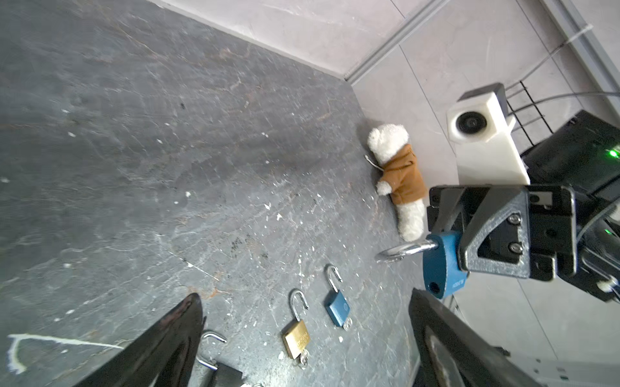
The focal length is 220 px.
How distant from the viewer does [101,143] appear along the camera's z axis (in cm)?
22.5

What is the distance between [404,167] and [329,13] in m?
0.412

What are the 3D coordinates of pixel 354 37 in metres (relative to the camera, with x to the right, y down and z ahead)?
(0.130, -0.399, 0.633)

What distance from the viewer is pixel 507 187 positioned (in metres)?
0.172

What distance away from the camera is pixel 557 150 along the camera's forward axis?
0.680 ft

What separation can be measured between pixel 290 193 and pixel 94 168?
0.244 m

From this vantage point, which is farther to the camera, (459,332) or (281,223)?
(281,223)

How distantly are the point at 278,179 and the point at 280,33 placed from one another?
0.358 m

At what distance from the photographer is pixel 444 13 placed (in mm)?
615

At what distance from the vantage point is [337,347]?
12.97 inches

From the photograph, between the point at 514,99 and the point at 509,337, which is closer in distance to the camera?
the point at 514,99

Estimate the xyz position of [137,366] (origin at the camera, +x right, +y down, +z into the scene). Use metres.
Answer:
(-0.048, 0.048, 0.060)

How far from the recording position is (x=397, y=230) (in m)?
0.601

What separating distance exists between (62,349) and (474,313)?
888 mm

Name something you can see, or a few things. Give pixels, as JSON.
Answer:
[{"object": "shackle", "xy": [400, 250]}]

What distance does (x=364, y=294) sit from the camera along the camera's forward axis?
0.413m

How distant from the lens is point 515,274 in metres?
0.162

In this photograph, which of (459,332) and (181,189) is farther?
(181,189)
